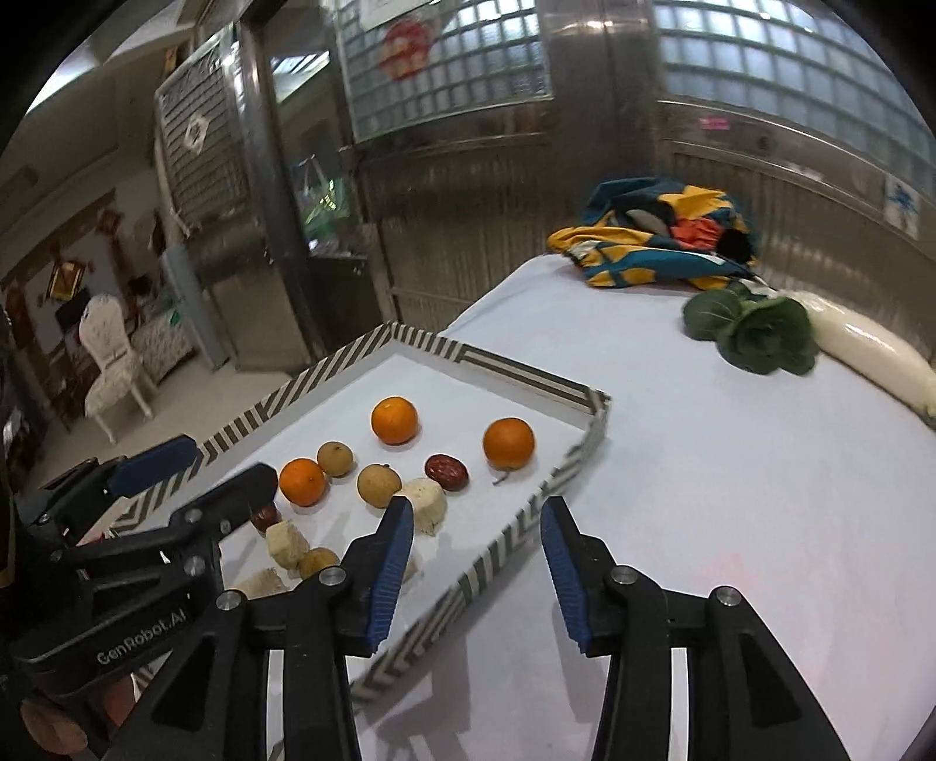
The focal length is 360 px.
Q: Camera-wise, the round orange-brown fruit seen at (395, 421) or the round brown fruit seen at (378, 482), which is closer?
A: the round brown fruit
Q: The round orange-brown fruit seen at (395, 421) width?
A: roughly 3.4 centimeters
